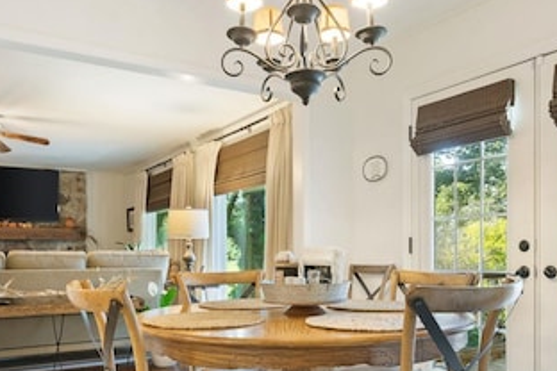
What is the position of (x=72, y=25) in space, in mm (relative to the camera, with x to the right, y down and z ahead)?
(-1135, -860, 3134)

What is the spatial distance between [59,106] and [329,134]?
9.72 ft

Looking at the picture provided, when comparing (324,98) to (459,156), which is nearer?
(459,156)

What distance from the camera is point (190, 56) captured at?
11.4 feet

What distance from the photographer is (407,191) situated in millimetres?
3550

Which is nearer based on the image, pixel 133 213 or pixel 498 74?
pixel 498 74

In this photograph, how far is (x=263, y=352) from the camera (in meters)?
1.37

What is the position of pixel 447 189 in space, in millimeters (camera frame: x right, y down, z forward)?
(1069, 39, 3360)

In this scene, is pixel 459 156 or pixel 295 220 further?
pixel 295 220

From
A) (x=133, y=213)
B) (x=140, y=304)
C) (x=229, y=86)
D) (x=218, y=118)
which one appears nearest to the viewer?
(x=229, y=86)

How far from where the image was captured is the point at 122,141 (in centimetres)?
712

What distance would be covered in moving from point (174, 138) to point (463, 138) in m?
4.44

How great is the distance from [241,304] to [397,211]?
174 cm

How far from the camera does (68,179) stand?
29.9 feet

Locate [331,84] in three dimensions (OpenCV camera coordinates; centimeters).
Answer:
(40, -73, 408)

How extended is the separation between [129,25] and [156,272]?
7.56 ft

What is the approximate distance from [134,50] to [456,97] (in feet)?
6.30

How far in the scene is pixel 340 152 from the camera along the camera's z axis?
4.04 m

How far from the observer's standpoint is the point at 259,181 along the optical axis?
17.6ft

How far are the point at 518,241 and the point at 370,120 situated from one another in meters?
1.48

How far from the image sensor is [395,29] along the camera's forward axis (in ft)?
12.0

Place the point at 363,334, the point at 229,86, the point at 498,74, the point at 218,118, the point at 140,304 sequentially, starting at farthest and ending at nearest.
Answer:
the point at 218,118, the point at 140,304, the point at 229,86, the point at 498,74, the point at 363,334

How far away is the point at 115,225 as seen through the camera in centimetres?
931
